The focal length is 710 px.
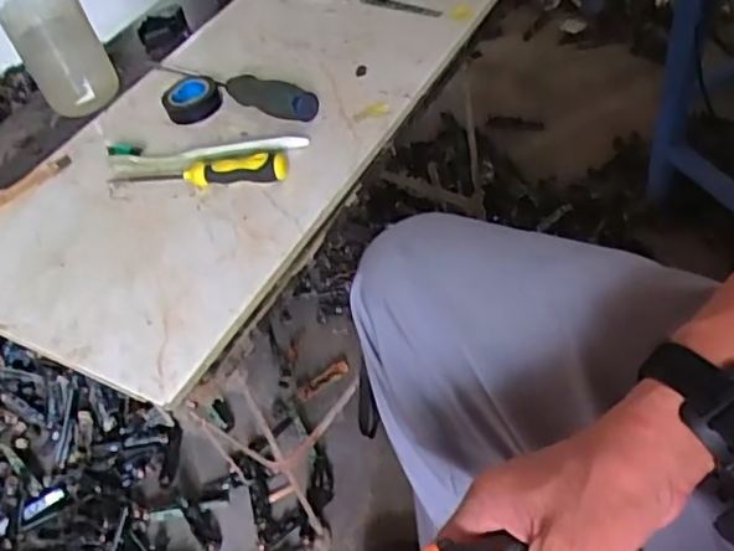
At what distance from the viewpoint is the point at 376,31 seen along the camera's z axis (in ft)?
2.150

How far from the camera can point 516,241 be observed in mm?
456

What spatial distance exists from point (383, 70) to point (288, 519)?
524mm

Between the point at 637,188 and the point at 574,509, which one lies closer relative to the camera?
the point at 574,509

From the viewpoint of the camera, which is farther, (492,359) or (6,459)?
(6,459)

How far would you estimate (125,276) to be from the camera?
50.9cm

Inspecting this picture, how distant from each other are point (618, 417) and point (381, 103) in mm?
344

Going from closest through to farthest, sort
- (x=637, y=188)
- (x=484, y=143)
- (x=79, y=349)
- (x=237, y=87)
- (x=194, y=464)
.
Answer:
(x=79, y=349), (x=237, y=87), (x=194, y=464), (x=637, y=188), (x=484, y=143)

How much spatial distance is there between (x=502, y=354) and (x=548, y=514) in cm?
12.0

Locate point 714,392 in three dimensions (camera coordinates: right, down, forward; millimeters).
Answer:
(150, 51, 305)

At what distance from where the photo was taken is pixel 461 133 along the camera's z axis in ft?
3.661

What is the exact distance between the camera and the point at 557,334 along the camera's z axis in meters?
0.399

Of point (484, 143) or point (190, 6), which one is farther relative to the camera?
point (484, 143)

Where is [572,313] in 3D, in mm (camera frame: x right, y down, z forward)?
(116, 21, 400)

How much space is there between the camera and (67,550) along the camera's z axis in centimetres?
83.4

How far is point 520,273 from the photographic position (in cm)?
42.8

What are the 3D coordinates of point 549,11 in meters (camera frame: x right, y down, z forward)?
(0.312, -0.450, 1.205)

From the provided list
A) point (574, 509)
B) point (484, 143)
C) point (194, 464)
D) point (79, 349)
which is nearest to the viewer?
point (574, 509)

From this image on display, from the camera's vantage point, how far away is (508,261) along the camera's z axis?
43.7 cm

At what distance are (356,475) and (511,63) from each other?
731mm

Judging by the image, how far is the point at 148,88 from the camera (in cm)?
66.9

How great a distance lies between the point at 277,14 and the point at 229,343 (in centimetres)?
38.8

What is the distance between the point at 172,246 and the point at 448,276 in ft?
0.693
